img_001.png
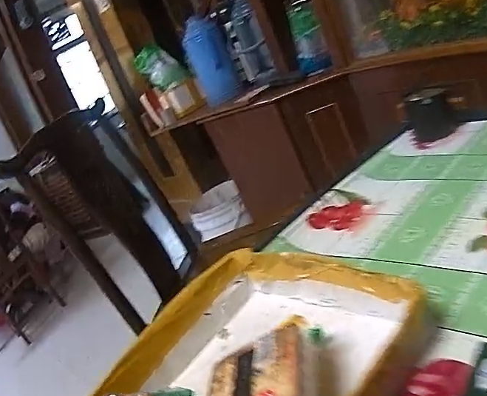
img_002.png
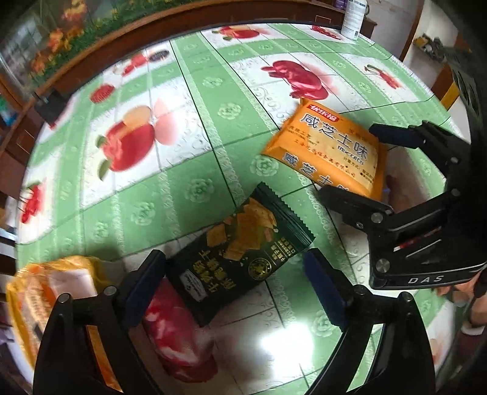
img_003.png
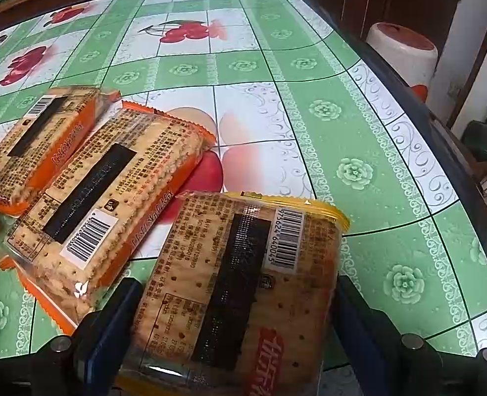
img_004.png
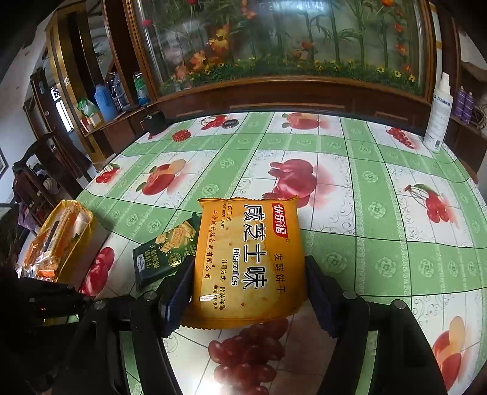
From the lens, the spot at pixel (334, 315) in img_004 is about 0.06m away.
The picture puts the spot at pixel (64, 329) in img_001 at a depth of 2.58m.
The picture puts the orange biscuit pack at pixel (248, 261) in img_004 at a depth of 0.10m.
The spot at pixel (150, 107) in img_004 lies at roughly 1.04m from the camera.
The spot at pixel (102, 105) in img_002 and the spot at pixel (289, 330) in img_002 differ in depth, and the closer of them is the spot at pixel (289, 330) in img_002.
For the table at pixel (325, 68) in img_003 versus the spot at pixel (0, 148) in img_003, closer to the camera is the spot at pixel (0, 148) in img_003.
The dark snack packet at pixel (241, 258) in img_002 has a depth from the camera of 0.11m.
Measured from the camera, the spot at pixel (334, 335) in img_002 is 0.09m away.
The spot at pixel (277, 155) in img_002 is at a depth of 0.13m.
